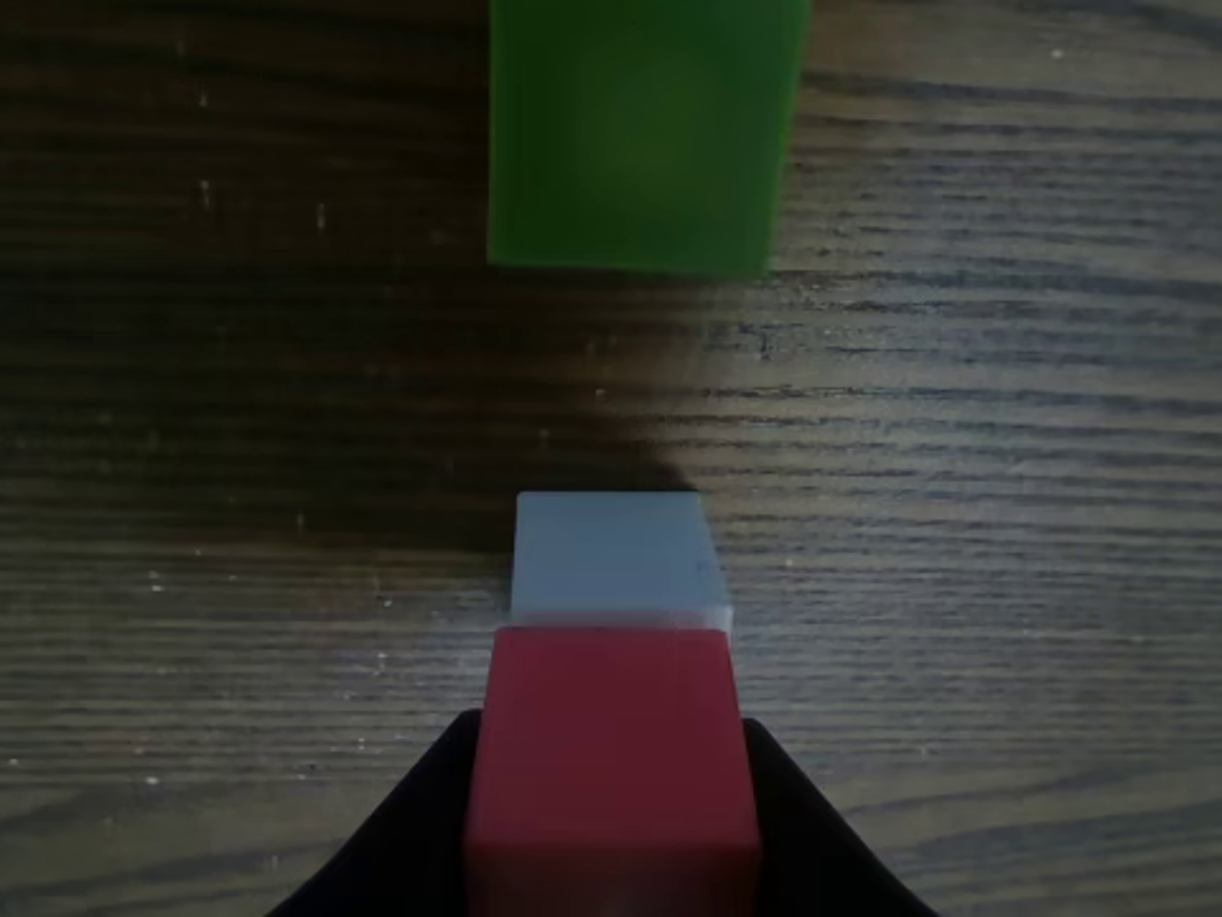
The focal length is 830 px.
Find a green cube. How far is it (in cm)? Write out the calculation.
Position in the image: (642, 85)
Opposite edges: (493, 133), (785, 138)
Size in the image = √((785 - 493)² + (138 - 133)²) = 292 px
Actual size ≈ 2.4 cm
Distance = focal length · actual size / size in the image = 830 · 2.4 / 292 = 6.8 cm
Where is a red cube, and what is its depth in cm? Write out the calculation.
Position in the image: (612, 811)
Opposite edges: (474, 773), (749, 773)
Size in the image = 749 - 474 = 275 px
Actual size ≈ 2.5 cm
Distance = focal length · actual size / size in the image = 830 · 2.5 / 275 = 7.5 cm
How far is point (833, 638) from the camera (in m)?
0.132
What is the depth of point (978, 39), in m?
0.092
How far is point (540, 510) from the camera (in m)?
0.112
